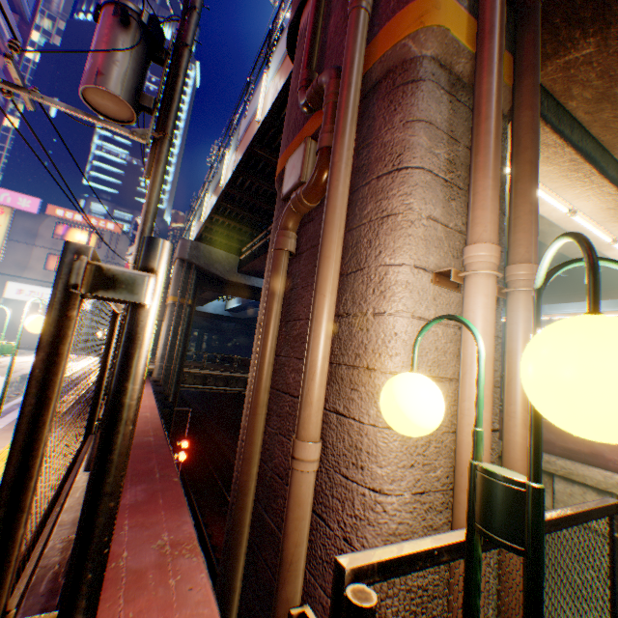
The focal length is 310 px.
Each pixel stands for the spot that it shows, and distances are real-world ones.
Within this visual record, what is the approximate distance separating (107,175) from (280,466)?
221ft

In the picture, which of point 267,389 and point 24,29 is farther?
point 24,29

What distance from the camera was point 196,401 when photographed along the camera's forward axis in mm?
44625

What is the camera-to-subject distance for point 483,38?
2439 mm

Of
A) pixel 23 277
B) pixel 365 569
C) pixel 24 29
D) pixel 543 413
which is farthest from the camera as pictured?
pixel 23 277

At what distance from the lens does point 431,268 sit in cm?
237

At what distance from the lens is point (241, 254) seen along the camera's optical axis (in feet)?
76.6

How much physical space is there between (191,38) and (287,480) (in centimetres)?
737

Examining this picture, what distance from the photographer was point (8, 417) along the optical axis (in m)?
6.49

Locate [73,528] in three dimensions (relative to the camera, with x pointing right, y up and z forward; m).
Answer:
(-2.37, -2.22, 3.12)

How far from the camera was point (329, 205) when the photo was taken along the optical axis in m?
2.53

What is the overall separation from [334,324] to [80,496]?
381 centimetres

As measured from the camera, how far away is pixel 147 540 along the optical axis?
1.57m

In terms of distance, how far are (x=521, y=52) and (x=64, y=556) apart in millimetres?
5982

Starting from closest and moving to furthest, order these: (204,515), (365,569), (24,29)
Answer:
(365,569) → (204,515) → (24,29)

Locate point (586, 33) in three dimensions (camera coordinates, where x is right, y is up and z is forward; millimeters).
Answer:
(3931, 3903, 4375)

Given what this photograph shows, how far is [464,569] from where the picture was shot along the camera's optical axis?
1062 millimetres

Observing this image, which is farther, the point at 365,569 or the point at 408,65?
the point at 408,65

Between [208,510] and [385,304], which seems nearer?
[385,304]

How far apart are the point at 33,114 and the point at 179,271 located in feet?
177

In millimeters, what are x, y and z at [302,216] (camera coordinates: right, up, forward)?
(-71, 1042, 3490)

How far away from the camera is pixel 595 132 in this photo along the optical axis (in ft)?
19.6

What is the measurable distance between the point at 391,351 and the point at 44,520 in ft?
6.89
